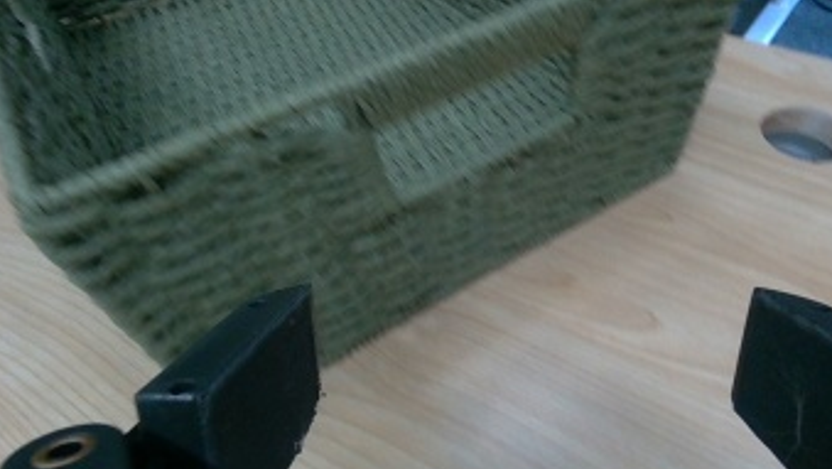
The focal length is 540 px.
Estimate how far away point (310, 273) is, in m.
0.19
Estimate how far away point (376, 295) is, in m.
0.21
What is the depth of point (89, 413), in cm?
22.1
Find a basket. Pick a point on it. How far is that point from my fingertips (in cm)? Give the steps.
Where the fingertips would meet: pixel (515, 322), depth ~ 11.2 cm
Basket: pixel (258, 207), depth ~ 15.5 cm
Ahead = object depth - fingertip depth = 15.5 - 11.2 = 4.3 cm
Right of the fingertips ~ -7.1 cm
Down from the fingertips ~ -3.1 cm
Distance = sqrt(ahead**2 + right**2 + down**2) = sqrt(4.3**2 + (-7.1)**2 + (-3.1)**2) = 8.9 cm
